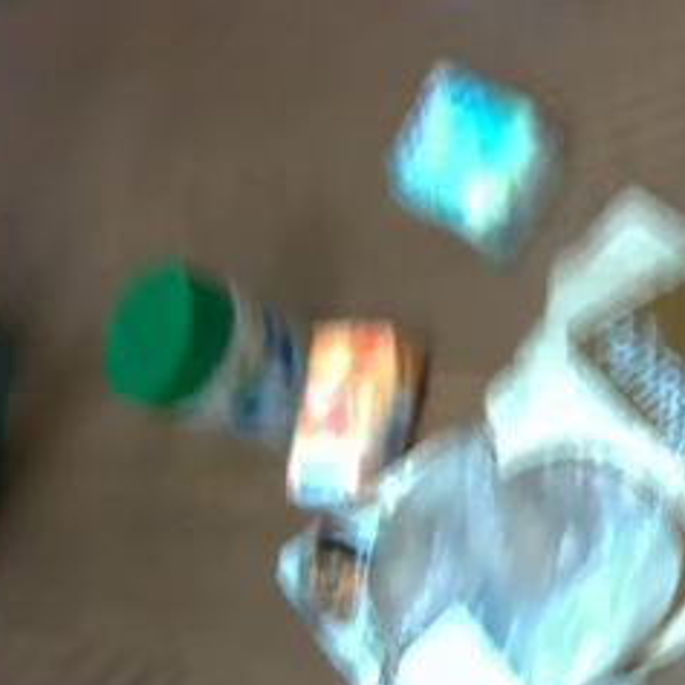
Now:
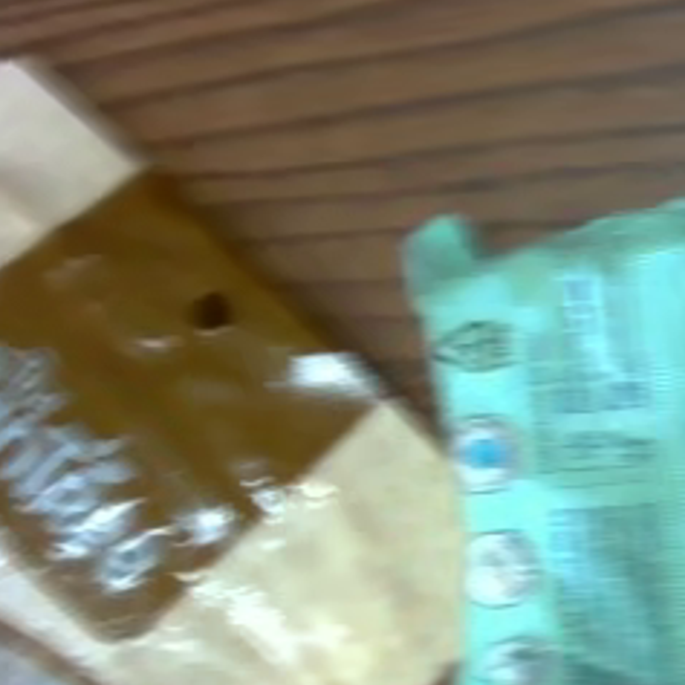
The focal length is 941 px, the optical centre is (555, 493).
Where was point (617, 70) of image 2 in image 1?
out of view
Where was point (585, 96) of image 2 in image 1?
out of view
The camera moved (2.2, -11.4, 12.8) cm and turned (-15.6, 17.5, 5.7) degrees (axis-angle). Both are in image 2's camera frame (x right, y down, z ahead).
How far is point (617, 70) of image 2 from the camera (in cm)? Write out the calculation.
In image 1: out of view, so can't triangulate
Depth by eye ≈ 16.7 cm
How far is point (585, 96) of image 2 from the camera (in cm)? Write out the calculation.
In image 1: out of view, so can't triangulate
Depth by eye ≈ 16.8 cm
